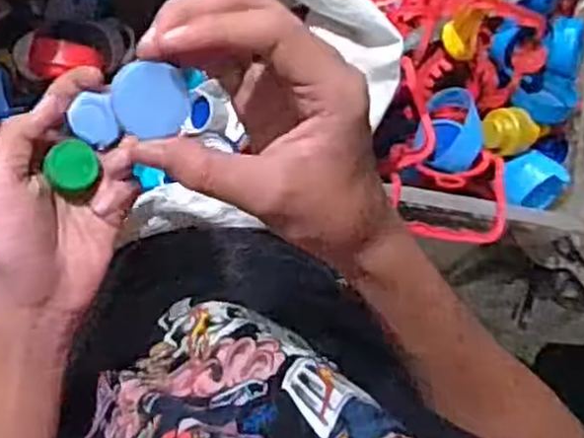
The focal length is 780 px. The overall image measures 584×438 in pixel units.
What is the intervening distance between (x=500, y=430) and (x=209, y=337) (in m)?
0.182

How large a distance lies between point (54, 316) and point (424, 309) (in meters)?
0.201

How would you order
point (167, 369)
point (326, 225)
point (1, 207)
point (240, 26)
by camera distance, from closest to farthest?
1. point (240, 26)
2. point (326, 225)
3. point (1, 207)
4. point (167, 369)

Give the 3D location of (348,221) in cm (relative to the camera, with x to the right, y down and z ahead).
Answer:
(2.4, 0.1, 34.7)

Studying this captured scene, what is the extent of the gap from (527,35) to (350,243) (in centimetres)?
44.4

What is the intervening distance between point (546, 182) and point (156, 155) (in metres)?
0.527

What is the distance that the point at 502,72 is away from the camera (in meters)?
0.742

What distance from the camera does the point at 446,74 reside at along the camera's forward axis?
73.2cm

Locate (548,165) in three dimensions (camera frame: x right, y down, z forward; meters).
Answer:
(0.238, -0.050, 0.754)

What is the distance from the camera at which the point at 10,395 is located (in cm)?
42.4

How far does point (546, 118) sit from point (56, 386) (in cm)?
53.3

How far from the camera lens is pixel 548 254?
3.324 feet

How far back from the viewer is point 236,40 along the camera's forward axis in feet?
0.971

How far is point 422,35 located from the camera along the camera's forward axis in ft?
2.354

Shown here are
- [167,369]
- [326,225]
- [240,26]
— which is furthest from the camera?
[167,369]

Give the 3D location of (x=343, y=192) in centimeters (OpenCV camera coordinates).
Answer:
(2.2, -1.1, 33.6)

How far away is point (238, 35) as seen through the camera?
11.65 inches

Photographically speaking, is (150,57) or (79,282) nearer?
(150,57)

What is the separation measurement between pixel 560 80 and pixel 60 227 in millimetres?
518

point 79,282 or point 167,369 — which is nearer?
point 79,282

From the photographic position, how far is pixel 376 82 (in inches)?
24.65

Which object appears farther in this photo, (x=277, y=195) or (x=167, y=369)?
(x=167, y=369)

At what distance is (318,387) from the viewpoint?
42.0 cm
